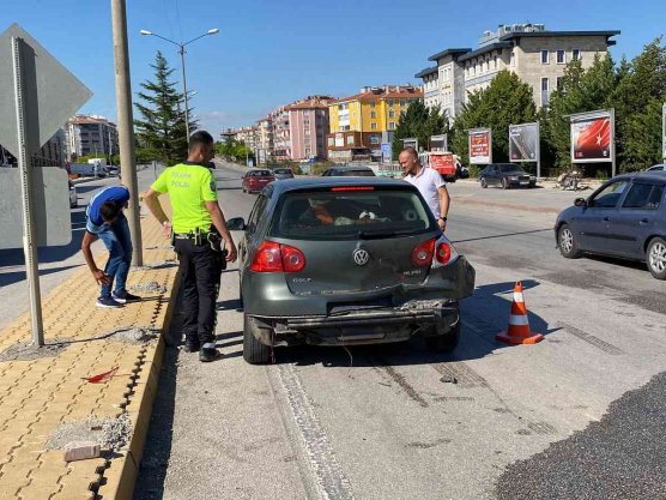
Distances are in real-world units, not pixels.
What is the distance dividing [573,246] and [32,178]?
348 inches

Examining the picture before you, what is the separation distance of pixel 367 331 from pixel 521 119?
53.0m

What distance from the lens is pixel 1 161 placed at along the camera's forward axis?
877 inches

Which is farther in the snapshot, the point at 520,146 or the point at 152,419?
the point at 520,146

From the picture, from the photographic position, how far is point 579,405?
4879 mm

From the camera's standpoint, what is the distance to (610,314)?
7.75 m

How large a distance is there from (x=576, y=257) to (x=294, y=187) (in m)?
7.66

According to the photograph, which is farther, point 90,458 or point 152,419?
point 152,419

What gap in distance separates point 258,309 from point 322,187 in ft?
3.77

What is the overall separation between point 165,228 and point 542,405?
405 cm

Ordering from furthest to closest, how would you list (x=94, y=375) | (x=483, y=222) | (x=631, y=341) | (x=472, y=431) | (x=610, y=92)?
(x=610, y=92)
(x=483, y=222)
(x=631, y=341)
(x=94, y=375)
(x=472, y=431)

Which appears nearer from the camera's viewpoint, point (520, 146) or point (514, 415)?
point (514, 415)

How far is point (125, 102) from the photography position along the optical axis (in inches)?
428

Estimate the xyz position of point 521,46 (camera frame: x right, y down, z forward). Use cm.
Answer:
(1996, -2154, 7610)

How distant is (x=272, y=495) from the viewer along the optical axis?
146 inches

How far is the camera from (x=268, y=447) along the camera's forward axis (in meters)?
4.34

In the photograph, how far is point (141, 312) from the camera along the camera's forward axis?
7.74 m

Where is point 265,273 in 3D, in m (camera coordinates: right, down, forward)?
(-0.52, 0.19, 5.61)

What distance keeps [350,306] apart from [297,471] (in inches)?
70.6

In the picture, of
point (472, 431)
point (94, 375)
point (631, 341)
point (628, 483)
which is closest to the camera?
point (628, 483)

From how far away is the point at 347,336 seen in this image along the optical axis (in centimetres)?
556

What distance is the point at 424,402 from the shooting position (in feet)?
16.6

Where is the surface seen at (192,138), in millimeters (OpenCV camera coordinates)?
(-1228, -973, 6374)
